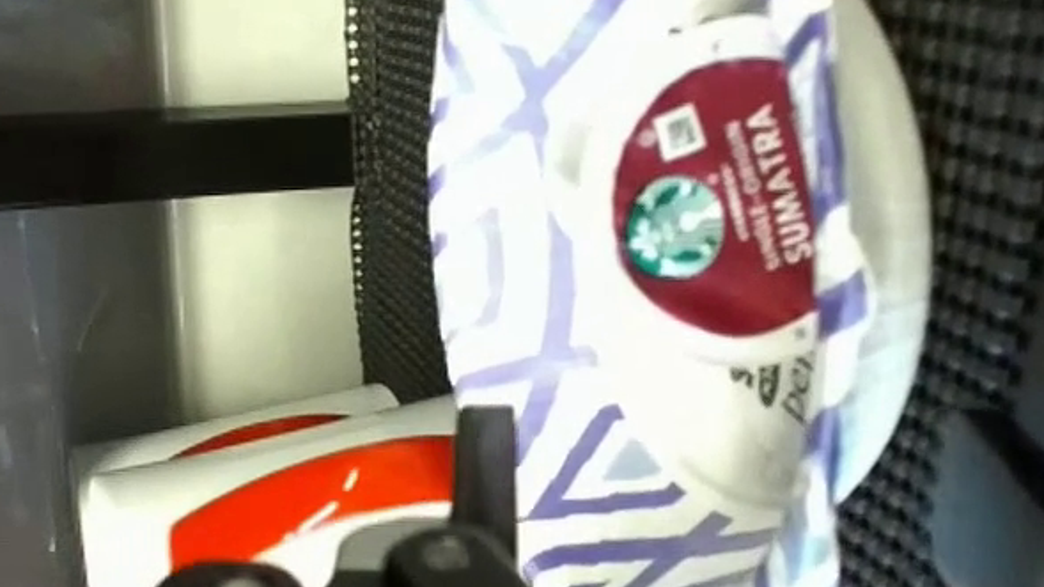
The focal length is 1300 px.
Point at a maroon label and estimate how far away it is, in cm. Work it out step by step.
Location: (725, 273)
Endpoints: (690, 74), (733, 338)
Apparent size = sqrt((733 - 690)^2 + (338 - 74)^2) = 267 px
True size ≈ 3.7 cm
Depth = focal length * true size / apparent size = 1300 * 3.7 / 267 = 18.0 cm
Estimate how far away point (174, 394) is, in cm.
46.7
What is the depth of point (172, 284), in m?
0.451
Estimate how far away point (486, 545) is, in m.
0.127
